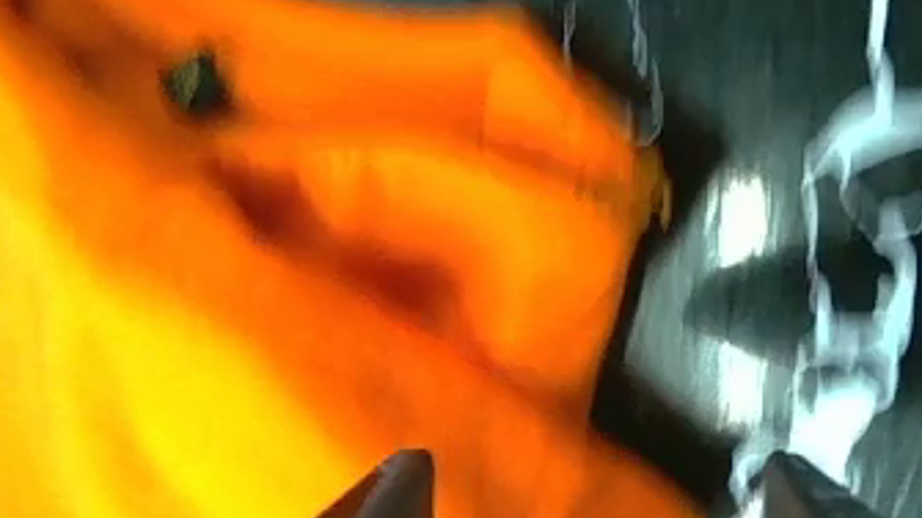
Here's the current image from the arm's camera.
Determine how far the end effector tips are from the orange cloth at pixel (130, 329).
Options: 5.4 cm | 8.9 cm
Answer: 8.9 cm
